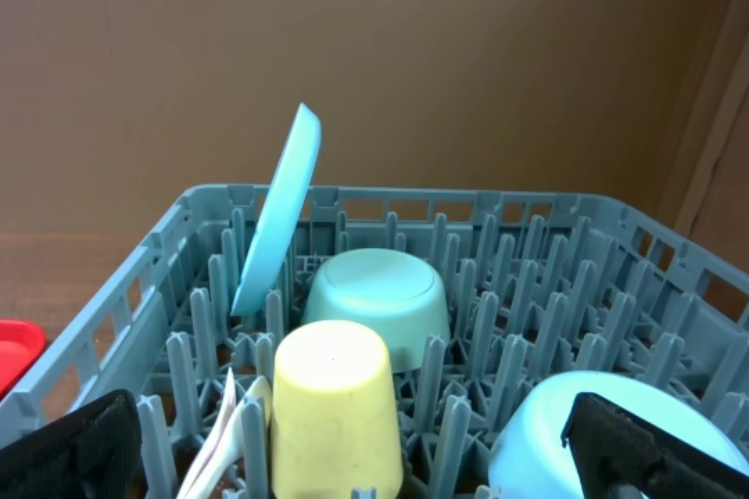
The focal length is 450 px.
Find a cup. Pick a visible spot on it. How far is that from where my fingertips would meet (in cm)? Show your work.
Where the fingertips would meet: pixel (354, 413), depth ≈ 9.5 cm
Cup: pixel (336, 402), depth ≈ 20.4 cm
Forward = object depth − fingertip depth = 20.4 − 9.5 = 10.9 cm
Right of the fingertips ≈ -0.8 cm
Down from the fingertips ≈ 3.6 cm
Total distance = √(forward² + right² + down²) = √(10.9² + (-0.8)² + 3.6²) = 11.5 cm
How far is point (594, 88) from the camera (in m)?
0.582
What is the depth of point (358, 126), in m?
0.579
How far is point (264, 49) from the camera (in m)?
0.532
